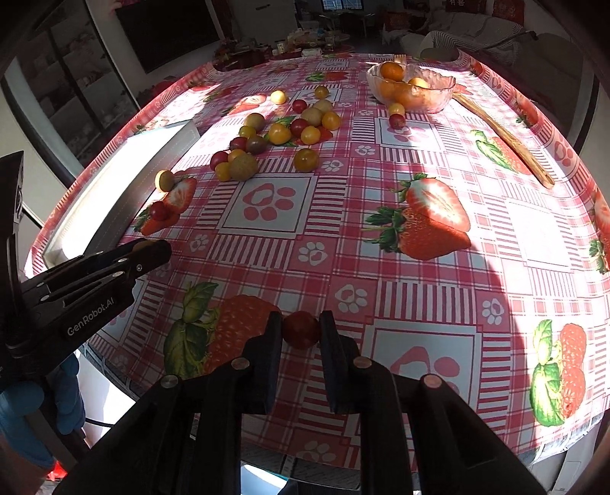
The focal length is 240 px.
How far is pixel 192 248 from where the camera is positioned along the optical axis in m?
0.182

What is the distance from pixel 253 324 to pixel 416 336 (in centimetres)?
9.7

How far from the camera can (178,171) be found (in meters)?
0.256

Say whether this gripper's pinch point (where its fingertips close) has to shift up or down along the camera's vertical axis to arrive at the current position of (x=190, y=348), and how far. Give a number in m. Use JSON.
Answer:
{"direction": "down", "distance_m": 0.023}

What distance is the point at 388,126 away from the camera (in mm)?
222

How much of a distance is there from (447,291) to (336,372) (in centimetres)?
9.5

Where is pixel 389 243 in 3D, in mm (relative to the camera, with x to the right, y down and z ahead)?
(61, -11, 148)

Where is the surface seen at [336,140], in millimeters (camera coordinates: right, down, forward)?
(39, -125, 220)

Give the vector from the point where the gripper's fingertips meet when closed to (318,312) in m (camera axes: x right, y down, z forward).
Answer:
(0.011, -0.006, 0.005)

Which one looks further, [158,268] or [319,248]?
[158,268]

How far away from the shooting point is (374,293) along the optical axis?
133 mm

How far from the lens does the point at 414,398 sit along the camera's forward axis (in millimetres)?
60

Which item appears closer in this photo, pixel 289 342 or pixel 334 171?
pixel 289 342

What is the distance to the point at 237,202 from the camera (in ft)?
0.648

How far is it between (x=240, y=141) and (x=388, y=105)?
0.193 meters

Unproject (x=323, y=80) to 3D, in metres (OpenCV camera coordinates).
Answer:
(0.047, -0.338, 0.343)

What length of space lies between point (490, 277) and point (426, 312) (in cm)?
5.7

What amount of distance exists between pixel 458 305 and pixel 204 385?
0.139m

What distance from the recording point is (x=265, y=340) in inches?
3.60

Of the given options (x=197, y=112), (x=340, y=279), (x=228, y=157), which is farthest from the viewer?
(x=197, y=112)

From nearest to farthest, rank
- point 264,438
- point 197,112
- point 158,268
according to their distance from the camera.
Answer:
point 264,438 < point 158,268 < point 197,112

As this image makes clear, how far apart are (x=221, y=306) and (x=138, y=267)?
65 millimetres

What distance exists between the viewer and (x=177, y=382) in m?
0.062

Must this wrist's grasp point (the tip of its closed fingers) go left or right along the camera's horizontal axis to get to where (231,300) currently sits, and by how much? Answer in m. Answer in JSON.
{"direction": "left", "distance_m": 0.046}

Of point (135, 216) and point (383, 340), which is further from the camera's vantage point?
point (135, 216)

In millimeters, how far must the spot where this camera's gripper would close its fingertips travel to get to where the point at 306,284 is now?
27

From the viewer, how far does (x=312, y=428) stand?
0.323 feet
